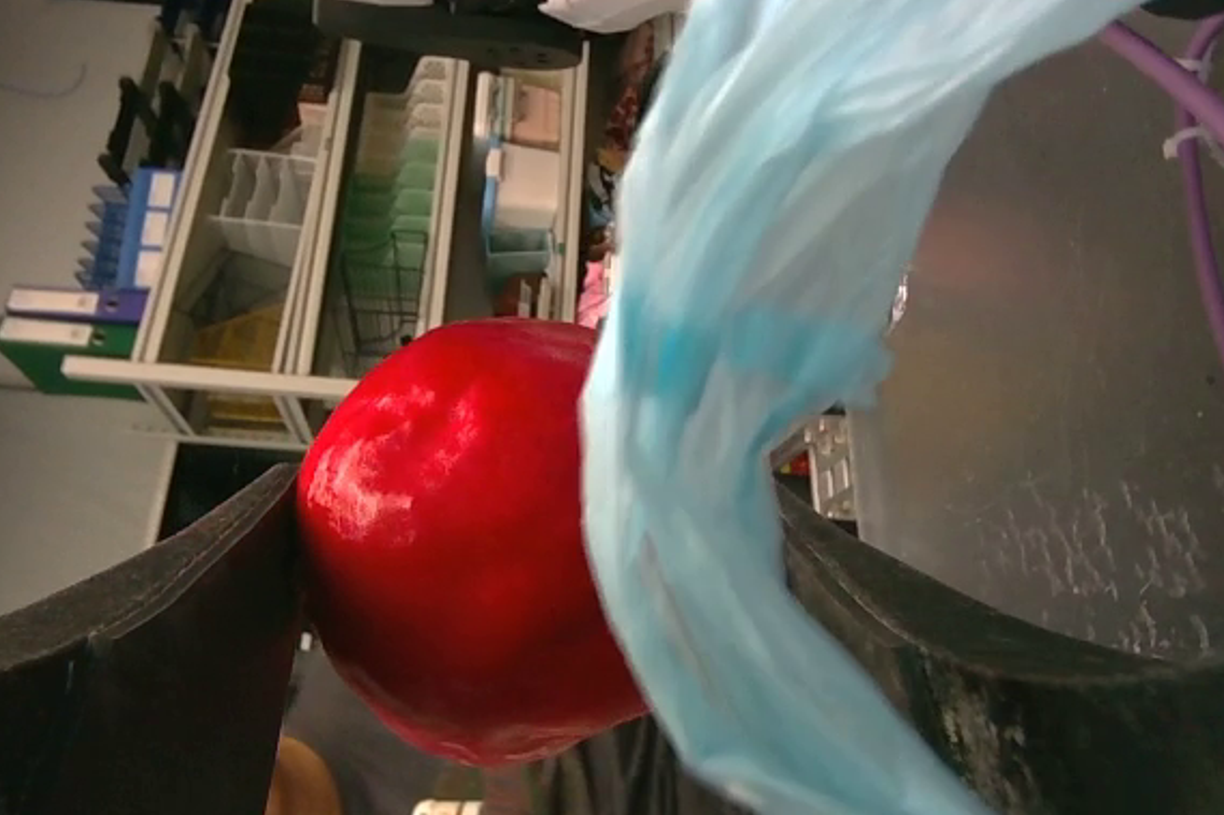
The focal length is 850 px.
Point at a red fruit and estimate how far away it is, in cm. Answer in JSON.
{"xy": [457, 611], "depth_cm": 11.0}
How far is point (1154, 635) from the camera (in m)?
0.35
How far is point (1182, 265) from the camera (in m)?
0.35
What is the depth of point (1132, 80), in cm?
38.6
